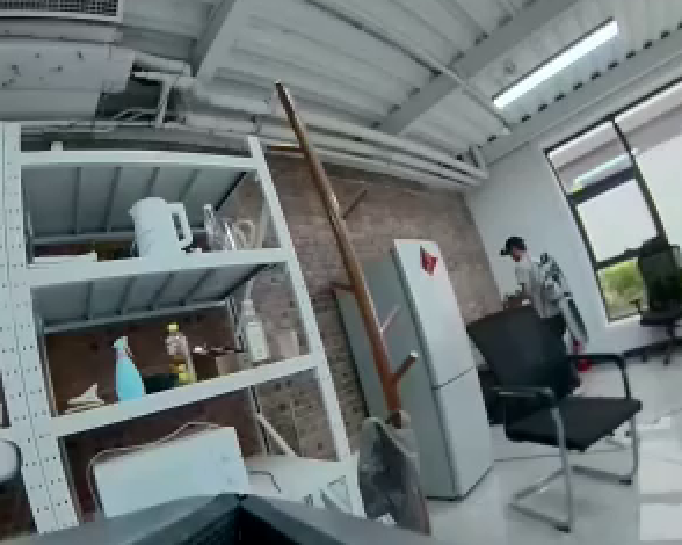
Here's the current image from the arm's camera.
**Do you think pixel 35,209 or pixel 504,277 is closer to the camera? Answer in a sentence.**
Pixel 35,209 is in front.

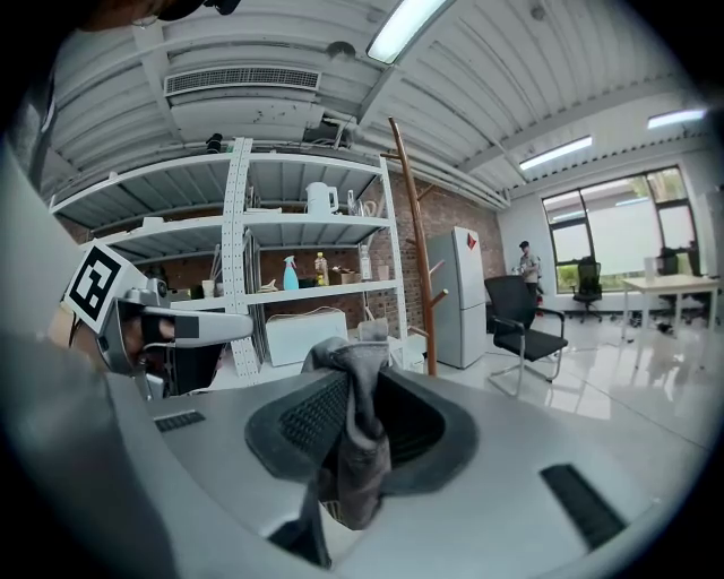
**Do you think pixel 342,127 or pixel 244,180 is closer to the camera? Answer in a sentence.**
Pixel 244,180 is in front.

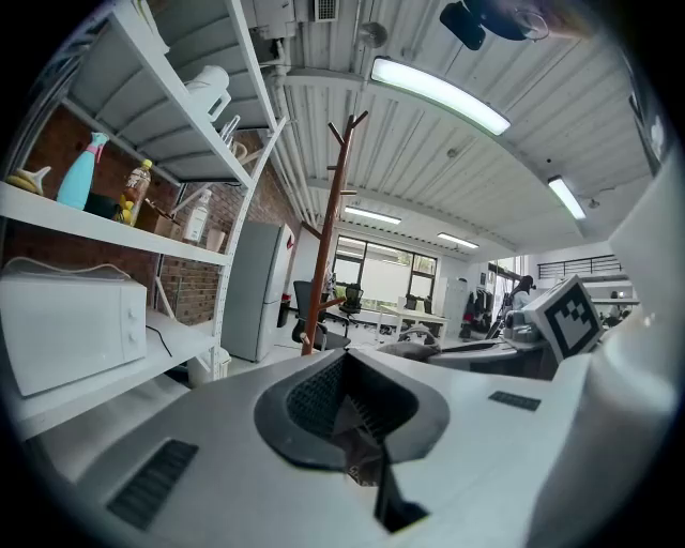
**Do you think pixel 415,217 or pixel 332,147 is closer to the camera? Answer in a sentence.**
Pixel 332,147 is in front.

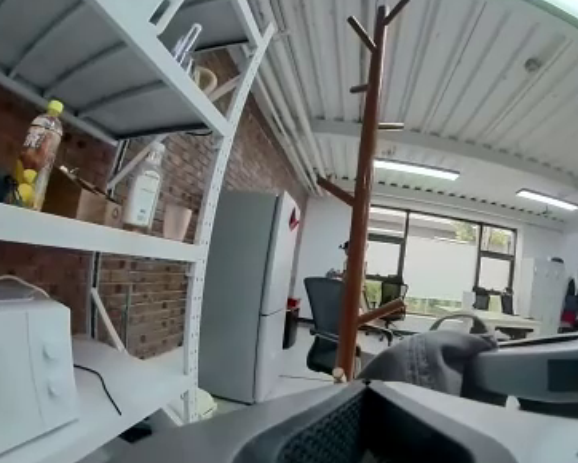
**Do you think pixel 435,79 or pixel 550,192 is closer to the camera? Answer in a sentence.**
Pixel 435,79 is in front.

